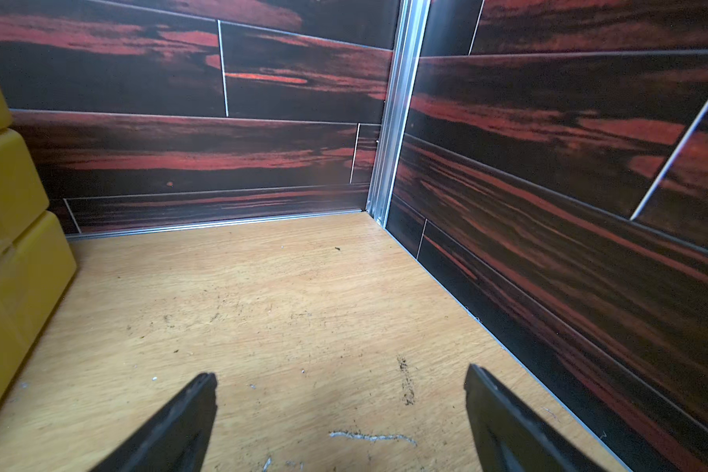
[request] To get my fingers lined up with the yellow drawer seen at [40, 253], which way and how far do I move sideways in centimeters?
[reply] left by 28.5
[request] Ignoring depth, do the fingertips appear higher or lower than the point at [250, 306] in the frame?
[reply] lower
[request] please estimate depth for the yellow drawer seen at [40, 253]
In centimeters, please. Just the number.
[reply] 25.3
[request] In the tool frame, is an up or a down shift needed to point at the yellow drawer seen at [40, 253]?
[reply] down
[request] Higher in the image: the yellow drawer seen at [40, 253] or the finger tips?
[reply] the yellow drawer seen at [40, 253]
